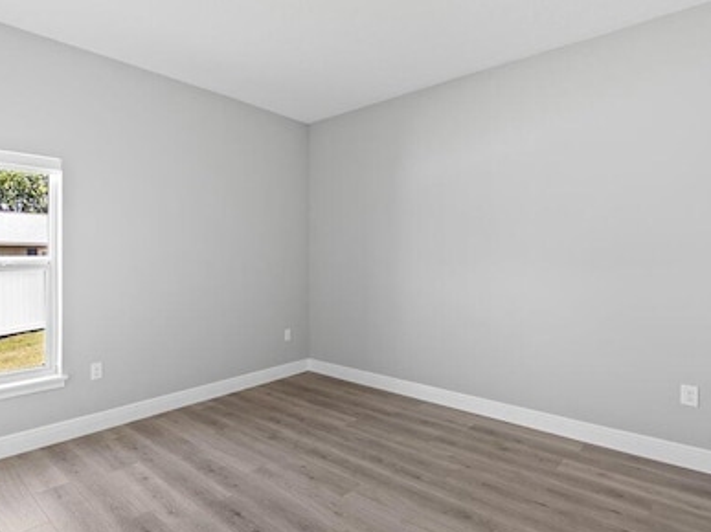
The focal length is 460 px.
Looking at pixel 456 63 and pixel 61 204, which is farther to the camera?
pixel 456 63

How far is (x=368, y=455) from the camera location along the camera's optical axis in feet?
9.65

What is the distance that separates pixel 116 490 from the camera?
91.8 inches

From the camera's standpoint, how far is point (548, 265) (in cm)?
344

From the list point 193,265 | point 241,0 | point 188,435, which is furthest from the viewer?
point 193,265

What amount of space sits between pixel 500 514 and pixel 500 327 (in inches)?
61.1

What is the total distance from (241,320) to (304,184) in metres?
1.61

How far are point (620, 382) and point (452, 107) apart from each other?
234cm

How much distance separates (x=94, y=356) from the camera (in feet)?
10.0

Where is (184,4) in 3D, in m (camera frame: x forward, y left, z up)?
(2.53, 1.00, 1.52)

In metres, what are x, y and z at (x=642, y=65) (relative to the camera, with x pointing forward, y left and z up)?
(3.07, -1.74, 1.25)

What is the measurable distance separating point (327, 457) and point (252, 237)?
2.17 meters

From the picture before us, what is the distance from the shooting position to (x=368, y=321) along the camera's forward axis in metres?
4.46

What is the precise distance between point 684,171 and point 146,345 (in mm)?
3741

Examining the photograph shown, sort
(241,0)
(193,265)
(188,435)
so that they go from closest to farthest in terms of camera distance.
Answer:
1. (241,0)
2. (188,435)
3. (193,265)

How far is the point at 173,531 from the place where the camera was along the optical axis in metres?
2.04

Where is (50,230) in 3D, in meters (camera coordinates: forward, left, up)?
(2.86, 2.07, 0.24)

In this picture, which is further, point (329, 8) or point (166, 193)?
point (166, 193)

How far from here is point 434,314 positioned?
403cm

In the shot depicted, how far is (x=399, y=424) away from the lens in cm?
348

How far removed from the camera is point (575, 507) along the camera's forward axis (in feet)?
8.16

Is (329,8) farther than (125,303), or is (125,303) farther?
(125,303)

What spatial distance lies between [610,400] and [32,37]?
14.5 ft
